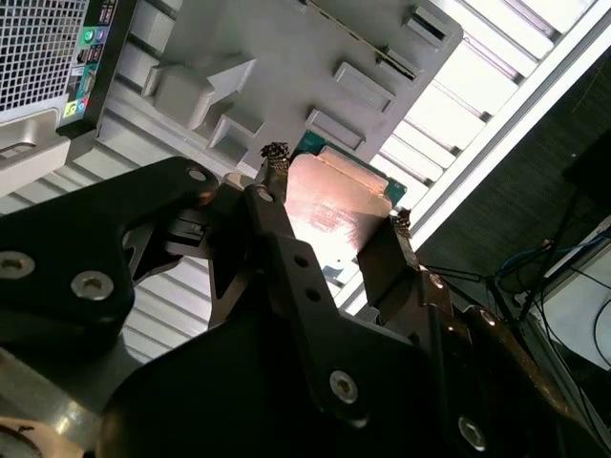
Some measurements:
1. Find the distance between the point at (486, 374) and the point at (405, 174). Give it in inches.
12 inches
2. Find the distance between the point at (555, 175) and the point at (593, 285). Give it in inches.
15 inches
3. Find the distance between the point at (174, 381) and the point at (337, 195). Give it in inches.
4 inches
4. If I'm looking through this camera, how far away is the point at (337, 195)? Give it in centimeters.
14 centimeters
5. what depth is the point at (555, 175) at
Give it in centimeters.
121 centimeters
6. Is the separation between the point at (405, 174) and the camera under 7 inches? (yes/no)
no
